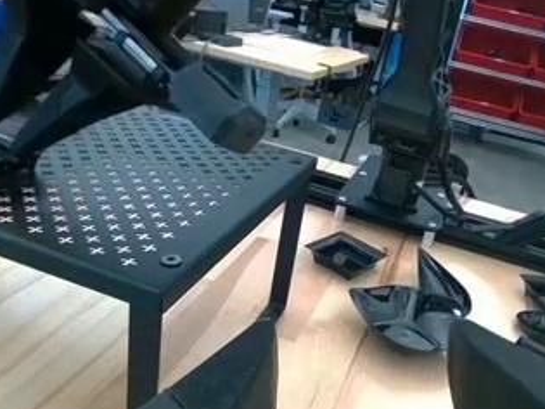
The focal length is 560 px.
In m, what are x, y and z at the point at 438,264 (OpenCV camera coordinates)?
(0.165, 0.059, 0.543)

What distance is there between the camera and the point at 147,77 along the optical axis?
0.252 m

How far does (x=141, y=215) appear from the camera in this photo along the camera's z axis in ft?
0.941

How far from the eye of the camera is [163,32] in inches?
10.49

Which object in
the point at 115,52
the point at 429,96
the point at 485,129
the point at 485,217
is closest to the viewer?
the point at 115,52

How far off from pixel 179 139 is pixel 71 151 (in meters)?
0.077

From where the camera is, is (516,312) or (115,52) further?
(516,312)

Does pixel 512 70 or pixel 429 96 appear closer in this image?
pixel 429 96

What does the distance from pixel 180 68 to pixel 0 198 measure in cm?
10.8

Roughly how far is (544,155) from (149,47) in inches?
169.13

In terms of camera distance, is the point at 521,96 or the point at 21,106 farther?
the point at 521,96

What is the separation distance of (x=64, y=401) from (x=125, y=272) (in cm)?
15.9

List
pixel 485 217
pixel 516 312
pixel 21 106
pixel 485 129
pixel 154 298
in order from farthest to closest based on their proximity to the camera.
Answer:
pixel 485 129, pixel 485 217, pixel 516 312, pixel 21 106, pixel 154 298

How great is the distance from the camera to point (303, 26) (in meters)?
2.777

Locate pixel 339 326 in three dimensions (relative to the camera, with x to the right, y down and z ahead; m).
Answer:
(0.057, 0.103, 0.461)

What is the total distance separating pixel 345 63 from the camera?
2163 mm

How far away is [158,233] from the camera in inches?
10.79

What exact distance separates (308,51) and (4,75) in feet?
6.858

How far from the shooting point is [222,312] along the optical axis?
0.457 meters

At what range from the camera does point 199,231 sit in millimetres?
281

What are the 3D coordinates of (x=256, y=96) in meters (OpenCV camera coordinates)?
(-0.064, -0.476, 2.559)

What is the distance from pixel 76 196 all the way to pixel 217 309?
19.5 centimetres

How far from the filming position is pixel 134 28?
0.841ft
